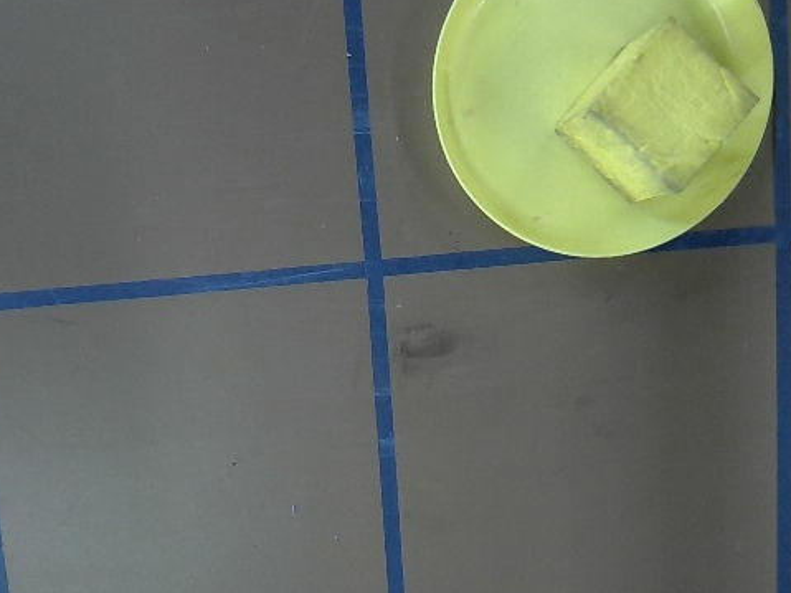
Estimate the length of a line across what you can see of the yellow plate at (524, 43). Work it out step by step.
Actual size ≈ 17.8 cm
Opposite edges: (435, 117), (767, 117)
Size in pixels = 767 - 435 = 332 px
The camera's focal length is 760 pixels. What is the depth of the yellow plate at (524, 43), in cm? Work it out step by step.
Depth = focal length × actual size / size in pixels = 760 × 17.8 / 332 = 40.7 cm
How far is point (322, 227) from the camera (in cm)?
43.8
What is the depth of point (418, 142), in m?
0.432
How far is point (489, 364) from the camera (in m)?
0.448
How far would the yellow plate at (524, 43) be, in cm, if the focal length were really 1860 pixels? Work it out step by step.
Depth = focal length × actual size / size in pixels = 1860 × 17.8 / 332 = 99.7 cm
